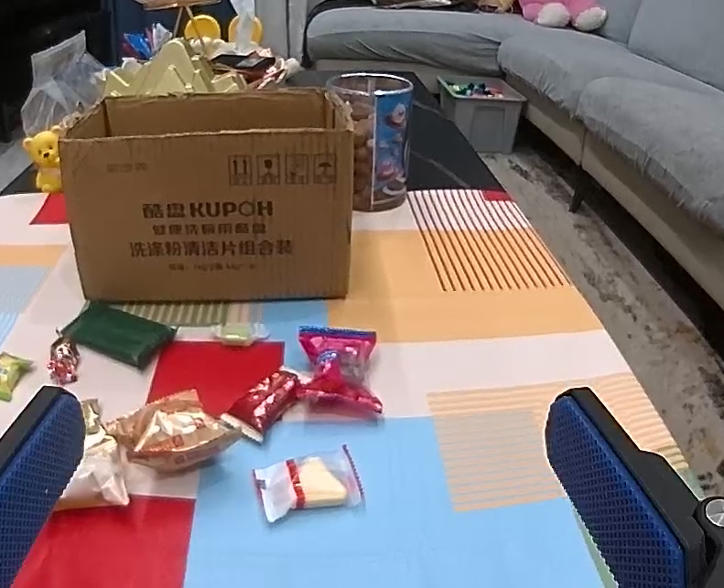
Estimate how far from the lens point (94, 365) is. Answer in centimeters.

40.1

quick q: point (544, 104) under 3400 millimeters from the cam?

yes

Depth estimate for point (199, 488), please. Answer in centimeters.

31.9

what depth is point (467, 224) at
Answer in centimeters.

62.9

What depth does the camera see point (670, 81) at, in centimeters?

146.2

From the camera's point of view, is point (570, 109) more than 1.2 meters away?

yes

